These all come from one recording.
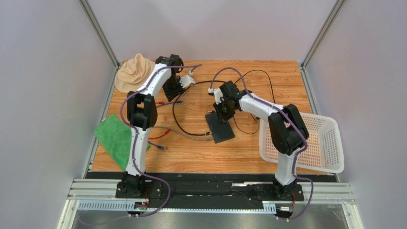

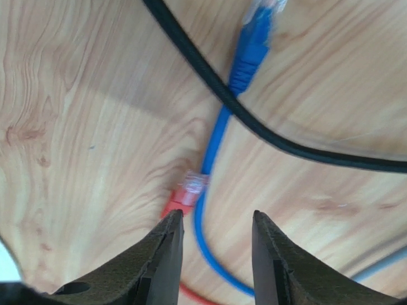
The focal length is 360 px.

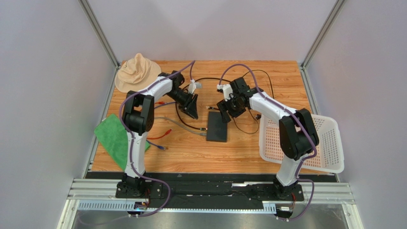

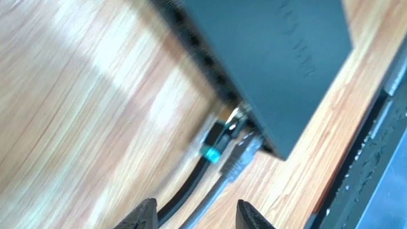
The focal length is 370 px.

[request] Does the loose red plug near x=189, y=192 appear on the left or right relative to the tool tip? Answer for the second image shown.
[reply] Left.
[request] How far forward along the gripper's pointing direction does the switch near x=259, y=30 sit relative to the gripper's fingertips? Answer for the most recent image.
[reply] Approximately 0.088 m.
